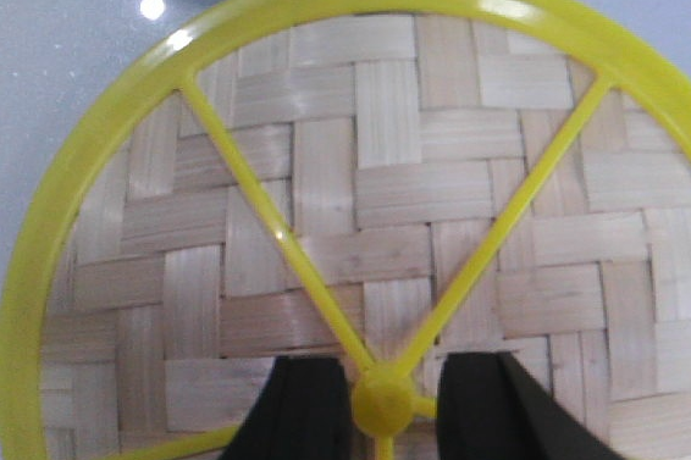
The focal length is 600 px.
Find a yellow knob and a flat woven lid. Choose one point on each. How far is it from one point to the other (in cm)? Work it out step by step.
Yellow knob: pixel (386, 400), depth ≈ 13.2 cm
Flat woven lid: pixel (401, 190), depth ≈ 14.8 cm
Difference across the image ≈ 4.7 cm
Depth difference = 14.8 - 13.2 = 1.6 cm
Straight-line distance = sqrt(difference across the image^2 + depth difference^2) = sqrt(4.7^2 + 1.6^2) = 5.0 cm
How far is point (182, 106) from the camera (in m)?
0.16
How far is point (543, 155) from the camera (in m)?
0.15
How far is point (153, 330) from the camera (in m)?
0.15
